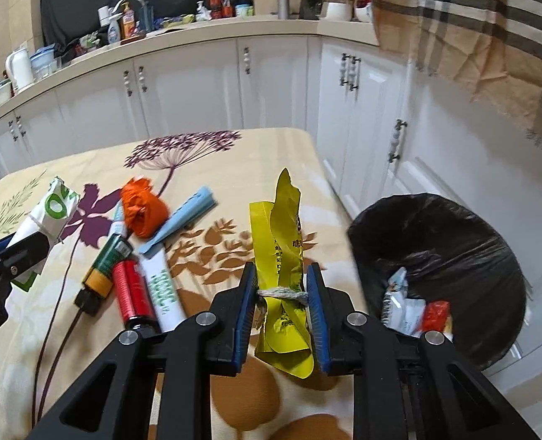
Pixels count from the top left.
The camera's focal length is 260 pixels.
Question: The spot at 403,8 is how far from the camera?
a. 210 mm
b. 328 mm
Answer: b. 328 mm

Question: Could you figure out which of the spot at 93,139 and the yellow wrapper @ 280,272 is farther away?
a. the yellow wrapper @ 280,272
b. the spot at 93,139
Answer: b. the spot at 93,139

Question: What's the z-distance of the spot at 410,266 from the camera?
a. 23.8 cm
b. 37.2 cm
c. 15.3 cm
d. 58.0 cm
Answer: b. 37.2 cm

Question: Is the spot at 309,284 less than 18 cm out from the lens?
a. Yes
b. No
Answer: a. Yes

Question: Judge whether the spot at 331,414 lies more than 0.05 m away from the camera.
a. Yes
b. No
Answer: a. Yes

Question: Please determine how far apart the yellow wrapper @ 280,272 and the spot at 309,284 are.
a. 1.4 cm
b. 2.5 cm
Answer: a. 1.4 cm

